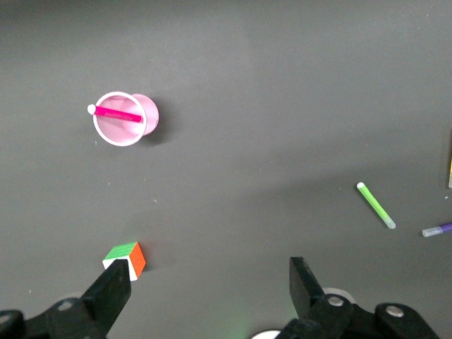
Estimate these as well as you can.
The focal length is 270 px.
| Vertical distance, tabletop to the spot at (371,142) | 0 cm |
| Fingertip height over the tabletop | 42 cm |
